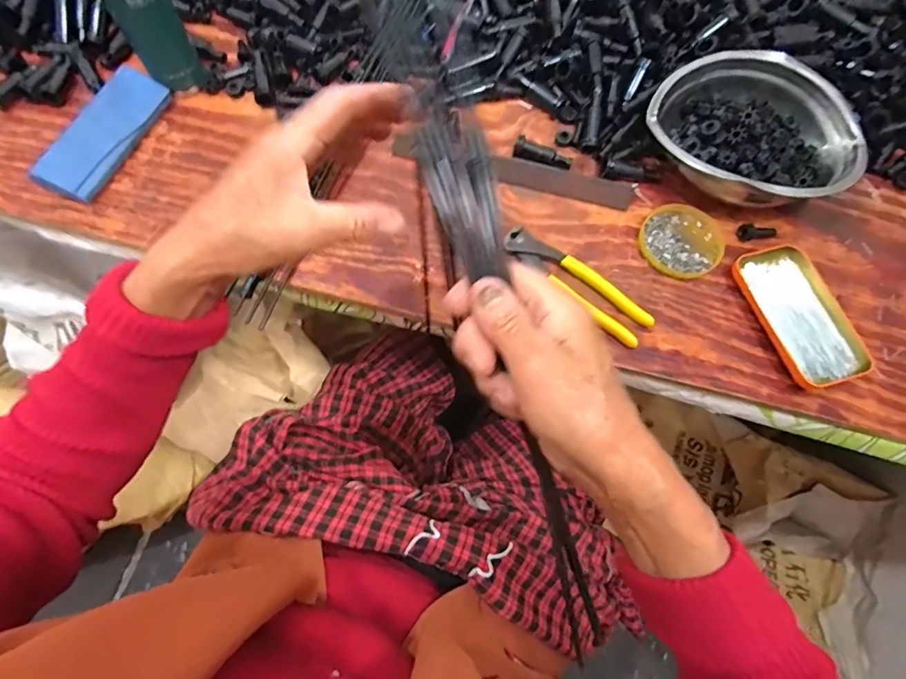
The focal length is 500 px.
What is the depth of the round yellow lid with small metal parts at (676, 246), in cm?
51.5
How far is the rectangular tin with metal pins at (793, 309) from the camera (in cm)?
48.1
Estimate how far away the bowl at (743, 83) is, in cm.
53.2
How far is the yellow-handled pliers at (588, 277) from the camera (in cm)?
48.6
